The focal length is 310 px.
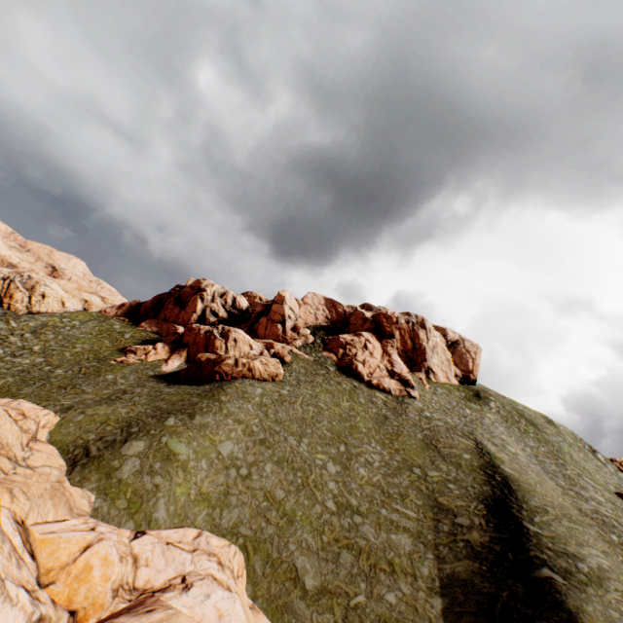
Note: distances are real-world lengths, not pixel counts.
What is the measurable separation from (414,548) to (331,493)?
633cm

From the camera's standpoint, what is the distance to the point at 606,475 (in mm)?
49000

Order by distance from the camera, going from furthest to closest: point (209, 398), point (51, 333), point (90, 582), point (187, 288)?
1. point (187, 288)
2. point (51, 333)
3. point (209, 398)
4. point (90, 582)

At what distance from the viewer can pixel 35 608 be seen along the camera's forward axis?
6.86 meters

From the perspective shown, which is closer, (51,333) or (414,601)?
(414,601)

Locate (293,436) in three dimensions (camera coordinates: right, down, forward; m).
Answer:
(-1.63, 11.30, 28.14)

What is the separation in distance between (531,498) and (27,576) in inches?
1213

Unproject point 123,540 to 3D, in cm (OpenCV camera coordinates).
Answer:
(-680, 828, 1125)

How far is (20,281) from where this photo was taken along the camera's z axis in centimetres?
4522

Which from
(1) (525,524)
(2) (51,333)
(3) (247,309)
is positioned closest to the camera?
(1) (525,524)

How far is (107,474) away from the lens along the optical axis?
18.1 meters

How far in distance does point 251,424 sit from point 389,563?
14.2m

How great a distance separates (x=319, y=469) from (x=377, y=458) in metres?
6.82

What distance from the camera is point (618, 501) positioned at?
37594mm

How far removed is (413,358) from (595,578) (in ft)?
122

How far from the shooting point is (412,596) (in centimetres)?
1692

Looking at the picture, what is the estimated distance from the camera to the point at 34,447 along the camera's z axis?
17.8m

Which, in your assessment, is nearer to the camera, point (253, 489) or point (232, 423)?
point (253, 489)

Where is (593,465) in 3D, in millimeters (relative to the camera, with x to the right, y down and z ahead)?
(44867, 24564, 49594)

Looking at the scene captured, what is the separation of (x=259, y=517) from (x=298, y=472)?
17.2 ft

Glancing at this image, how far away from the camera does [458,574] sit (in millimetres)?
18078

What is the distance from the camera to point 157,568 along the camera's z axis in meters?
11.1

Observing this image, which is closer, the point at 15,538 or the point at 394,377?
the point at 15,538
